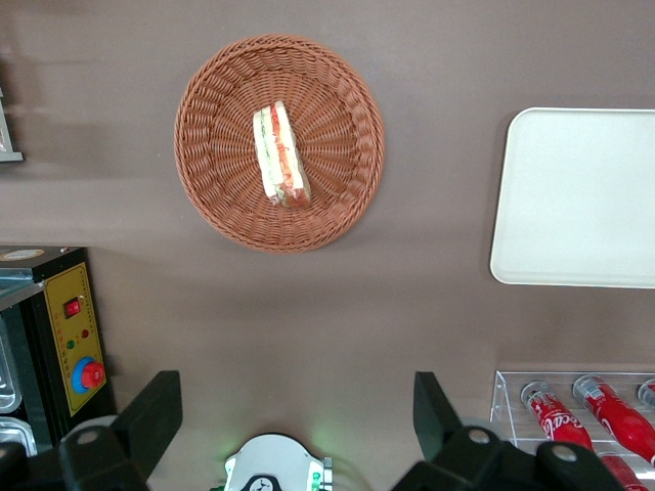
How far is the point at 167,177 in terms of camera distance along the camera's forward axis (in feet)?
2.03

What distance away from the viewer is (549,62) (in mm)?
544

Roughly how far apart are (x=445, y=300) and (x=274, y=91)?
418 mm

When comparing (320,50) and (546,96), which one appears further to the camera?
(546,96)

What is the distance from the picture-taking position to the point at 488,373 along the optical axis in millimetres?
683

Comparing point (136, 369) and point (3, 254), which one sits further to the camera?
point (136, 369)

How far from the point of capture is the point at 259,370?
2.317 feet

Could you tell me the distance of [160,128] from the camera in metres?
0.60

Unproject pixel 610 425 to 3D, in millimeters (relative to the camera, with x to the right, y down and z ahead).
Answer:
(409, 254, 576)

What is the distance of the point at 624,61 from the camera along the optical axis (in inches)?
21.21

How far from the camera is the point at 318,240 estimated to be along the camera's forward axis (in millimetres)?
579

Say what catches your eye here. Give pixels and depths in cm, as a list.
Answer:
- sandwich (281,154): 50.6 cm
- basket (215,185): 60.2 cm
- tray (583,193): 58.9 cm

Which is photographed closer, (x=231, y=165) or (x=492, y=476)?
(x=492, y=476)

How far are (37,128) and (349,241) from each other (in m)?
0.51

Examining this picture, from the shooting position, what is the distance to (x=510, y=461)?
0.330 feet

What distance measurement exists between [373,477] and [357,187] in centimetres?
56.0

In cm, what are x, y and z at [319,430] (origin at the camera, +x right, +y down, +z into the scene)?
(-1.9, 33.3, 73.5)
